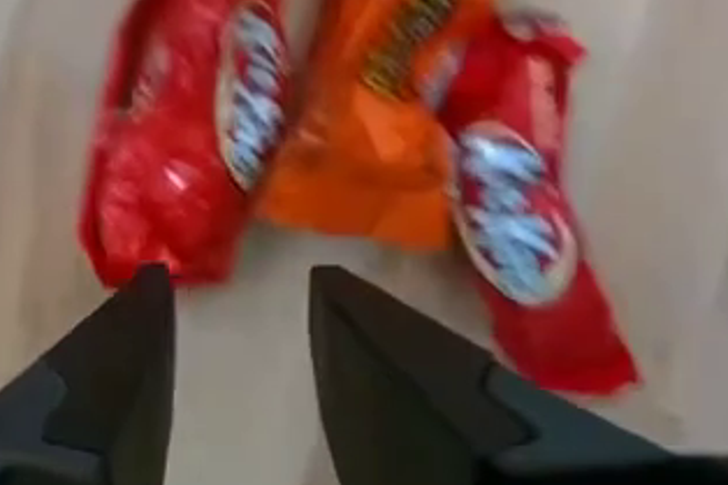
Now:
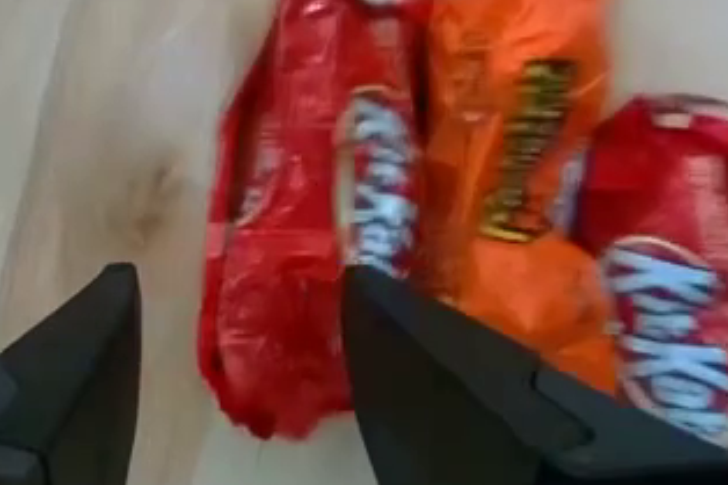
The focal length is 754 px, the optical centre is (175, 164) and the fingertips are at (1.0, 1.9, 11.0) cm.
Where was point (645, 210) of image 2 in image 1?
[493, 101]
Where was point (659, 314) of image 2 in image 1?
[497, 189]
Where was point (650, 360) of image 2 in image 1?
[487, 227]
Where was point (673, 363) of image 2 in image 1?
[505, 230]
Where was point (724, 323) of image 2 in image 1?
[547, 199]
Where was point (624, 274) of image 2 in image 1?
[474, 156]
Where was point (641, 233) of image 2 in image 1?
[488, 119]
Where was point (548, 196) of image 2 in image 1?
[422, 74]
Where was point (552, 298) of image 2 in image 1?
[408, 148]
